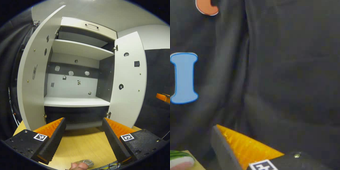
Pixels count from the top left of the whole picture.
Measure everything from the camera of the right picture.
sensor-to-pixel (193, 60) distance:
797 mm
pixel (197, 59) distance from lens:
820 mm
pixel (198, 57) z distance from camera:
823 mm
camera-to-pixel (213, 7) distance:
862 mm
pixel (264, 78) depth:
998 mm
viewer distance to pixel (224, 17):
915 mm
